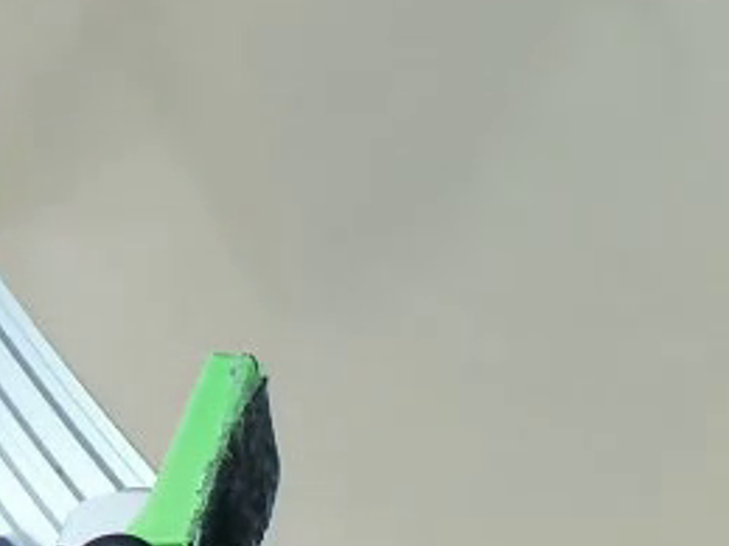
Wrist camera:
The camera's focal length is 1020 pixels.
what depth is point (421, 516) at
(in m) A rough figure will do.
=> Estimated at 0.47m.
Give me the range from the camera to point (478, 250). (in m) A rough figure will do.
=> Its depth is about 0.48m.
What's the range from the camera to point (550, 513)? (in m) A rough figure will do.
=> Somewhere near 0.45m.
